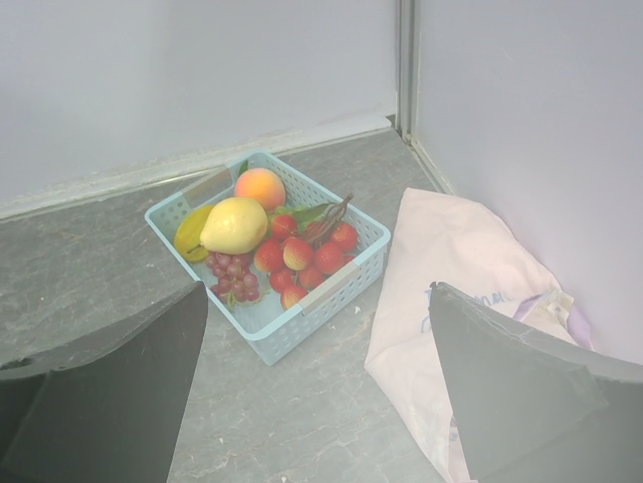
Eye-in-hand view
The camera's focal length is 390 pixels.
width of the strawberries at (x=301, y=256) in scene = 38 mm
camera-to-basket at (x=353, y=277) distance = 466 mm
